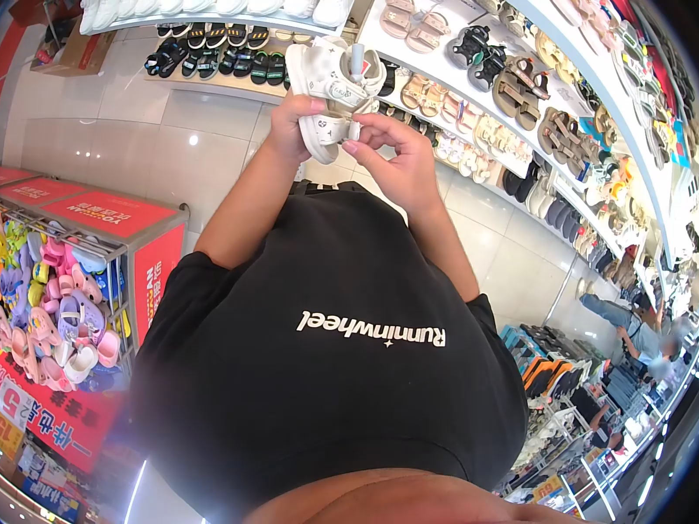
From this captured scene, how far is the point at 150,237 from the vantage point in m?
0.85

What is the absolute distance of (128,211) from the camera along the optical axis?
3.117ft

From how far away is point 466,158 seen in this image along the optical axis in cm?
130.1

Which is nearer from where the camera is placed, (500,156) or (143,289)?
(143,289)

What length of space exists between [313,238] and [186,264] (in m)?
0.19

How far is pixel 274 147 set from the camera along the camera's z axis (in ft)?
0.92

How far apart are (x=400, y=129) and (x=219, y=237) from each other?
0.848ft

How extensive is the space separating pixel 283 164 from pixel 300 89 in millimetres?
100

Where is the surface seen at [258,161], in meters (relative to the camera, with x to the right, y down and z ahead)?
(-0.110, -0.124, 0.300)

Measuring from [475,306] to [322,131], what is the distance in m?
0.34

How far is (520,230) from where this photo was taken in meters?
1.78

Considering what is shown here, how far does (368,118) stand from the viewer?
0.862 feet

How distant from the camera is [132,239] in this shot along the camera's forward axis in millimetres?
738

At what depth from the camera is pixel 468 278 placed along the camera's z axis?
15.07 inches

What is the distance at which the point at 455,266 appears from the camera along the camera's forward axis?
0.35 metres

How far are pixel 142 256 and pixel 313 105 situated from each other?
3.167 ft

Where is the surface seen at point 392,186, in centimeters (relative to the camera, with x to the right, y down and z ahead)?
(4.8, -8.3, 28.5)

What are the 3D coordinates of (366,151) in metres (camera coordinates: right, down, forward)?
(0.020, -0.120, 0.274)

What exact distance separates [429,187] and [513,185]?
1313 millimetres
